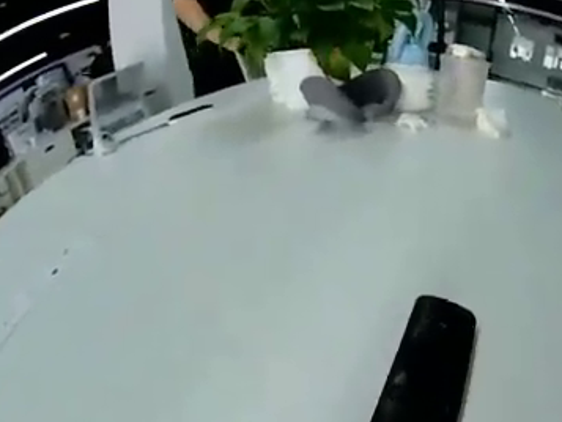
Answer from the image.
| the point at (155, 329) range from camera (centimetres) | 20.3 |
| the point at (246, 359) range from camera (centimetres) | 17.0 |
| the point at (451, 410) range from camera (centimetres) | 11.1 |
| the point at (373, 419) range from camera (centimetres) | 11.7 |
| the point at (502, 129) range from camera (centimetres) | 45.8 |
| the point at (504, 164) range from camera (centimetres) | 35.2 |
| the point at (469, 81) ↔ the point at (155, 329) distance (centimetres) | 54.5 |
